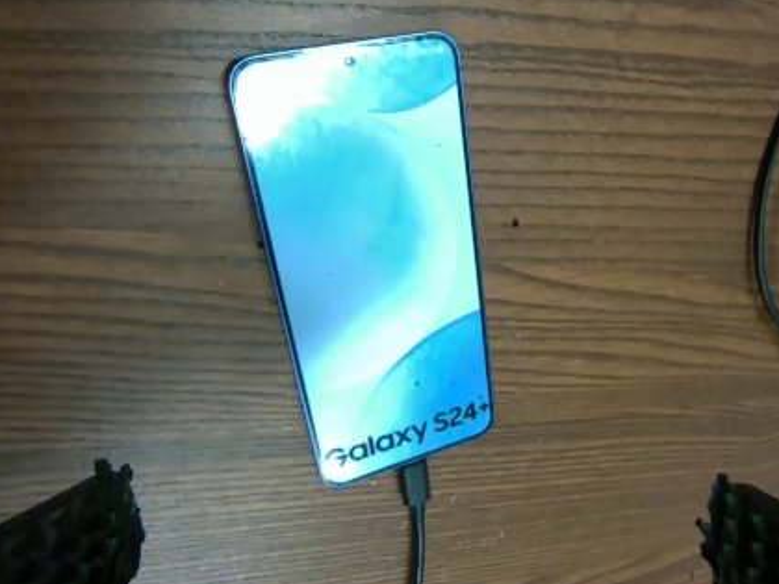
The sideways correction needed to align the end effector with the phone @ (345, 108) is 1.0 inches to the left.
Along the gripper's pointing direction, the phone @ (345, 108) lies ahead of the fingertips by 5.0 inches.
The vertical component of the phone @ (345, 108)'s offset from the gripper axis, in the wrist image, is 1.6 inches up.
